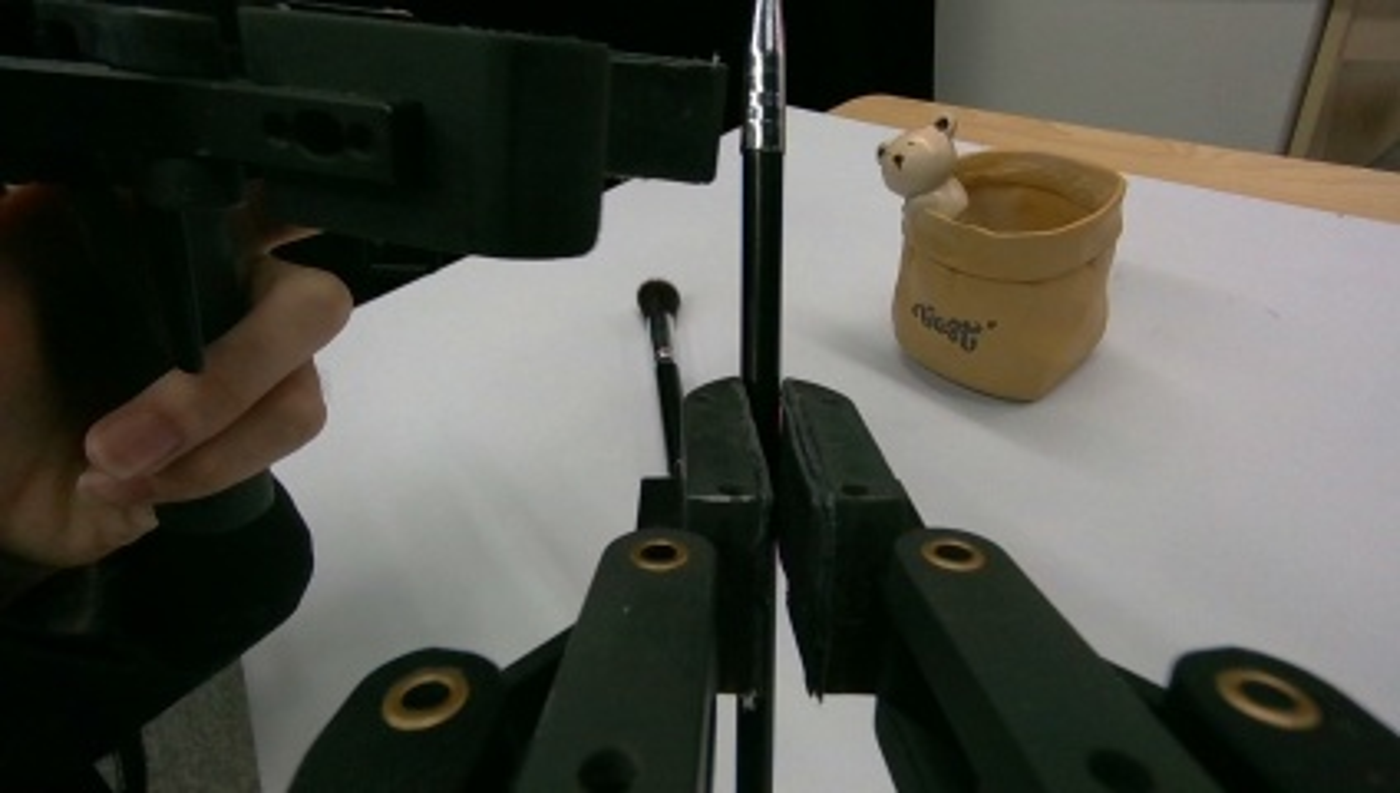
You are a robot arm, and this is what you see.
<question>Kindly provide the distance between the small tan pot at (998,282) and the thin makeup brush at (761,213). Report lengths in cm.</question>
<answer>20.3 cm</answer>
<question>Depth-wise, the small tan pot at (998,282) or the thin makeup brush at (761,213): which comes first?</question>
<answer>the thin makeup brush</answer>
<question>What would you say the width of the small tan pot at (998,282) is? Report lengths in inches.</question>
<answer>3.0 in</answer>
